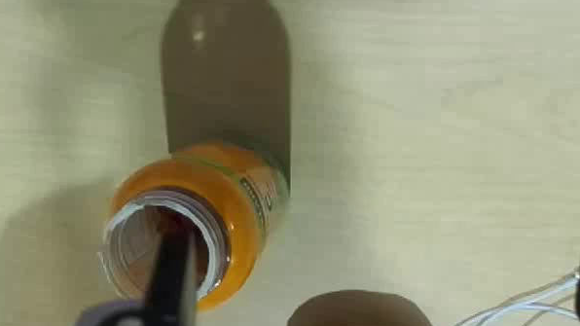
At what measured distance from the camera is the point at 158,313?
12.1 cm

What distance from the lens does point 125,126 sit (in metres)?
0.540

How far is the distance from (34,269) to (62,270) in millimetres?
24

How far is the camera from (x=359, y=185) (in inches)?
20.60

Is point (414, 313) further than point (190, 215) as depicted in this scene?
Yes

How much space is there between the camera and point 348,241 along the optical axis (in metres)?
0.530

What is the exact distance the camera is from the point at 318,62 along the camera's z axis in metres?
0.515

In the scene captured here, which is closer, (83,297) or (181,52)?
(181,52)

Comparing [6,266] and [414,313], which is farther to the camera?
[6,266]

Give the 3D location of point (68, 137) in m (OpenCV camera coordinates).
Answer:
(-0.172, -0.020, 0.547)

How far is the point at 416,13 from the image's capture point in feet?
1.645

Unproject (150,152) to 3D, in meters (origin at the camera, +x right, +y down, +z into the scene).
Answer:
(-0.107, -0.008, 0.541)

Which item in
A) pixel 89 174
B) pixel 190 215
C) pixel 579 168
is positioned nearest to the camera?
pixel 190 215

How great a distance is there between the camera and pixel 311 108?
20.46 inches

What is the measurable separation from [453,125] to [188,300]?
40.2cm

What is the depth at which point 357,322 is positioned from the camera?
1.766 feet

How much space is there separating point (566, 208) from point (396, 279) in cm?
12.8

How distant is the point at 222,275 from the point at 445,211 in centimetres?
20.4

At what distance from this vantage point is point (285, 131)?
525 millimetres

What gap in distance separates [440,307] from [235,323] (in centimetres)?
15.6

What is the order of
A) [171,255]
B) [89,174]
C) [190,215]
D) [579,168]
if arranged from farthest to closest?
[89,174], [579,168], [190,215], [171,255]

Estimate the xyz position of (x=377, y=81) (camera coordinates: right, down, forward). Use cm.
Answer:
(6.1, -5.8, 51.1)

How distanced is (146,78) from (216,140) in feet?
0.231
